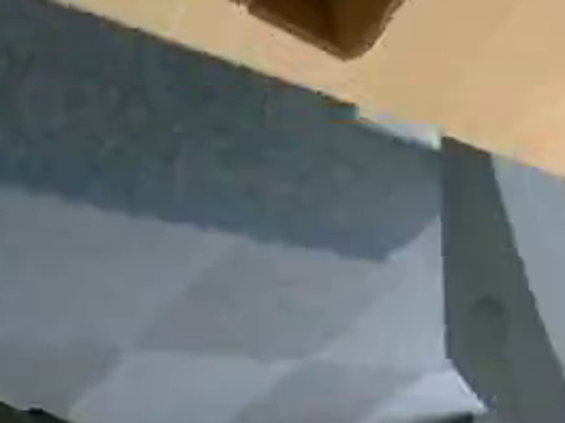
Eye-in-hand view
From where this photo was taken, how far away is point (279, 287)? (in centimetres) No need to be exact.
approx. 221cm
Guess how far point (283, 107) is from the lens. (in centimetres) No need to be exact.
approx. 169cm
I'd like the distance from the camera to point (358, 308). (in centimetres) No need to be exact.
approx. 239cm
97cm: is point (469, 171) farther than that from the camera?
yes
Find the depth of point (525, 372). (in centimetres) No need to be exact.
approx. 130cm
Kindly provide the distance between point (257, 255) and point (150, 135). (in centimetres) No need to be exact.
approx. 48cm
